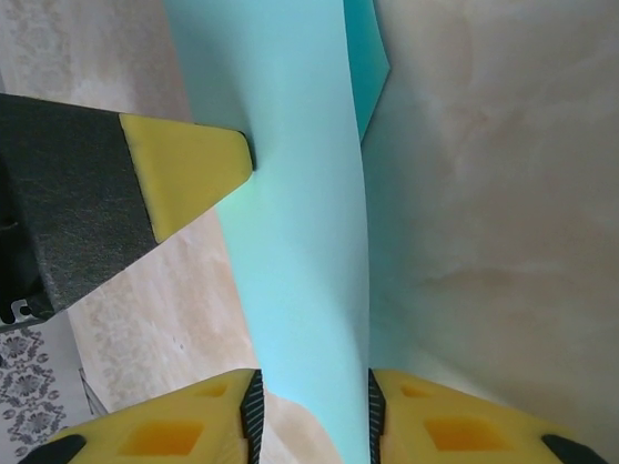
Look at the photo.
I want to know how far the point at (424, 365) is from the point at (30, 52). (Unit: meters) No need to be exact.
0.43 meters.

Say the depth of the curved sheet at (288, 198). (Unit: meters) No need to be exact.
0.13 meters.

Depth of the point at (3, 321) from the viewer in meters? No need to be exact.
0.12 meters.

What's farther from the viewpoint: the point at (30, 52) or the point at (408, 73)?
The point at (30, 52).

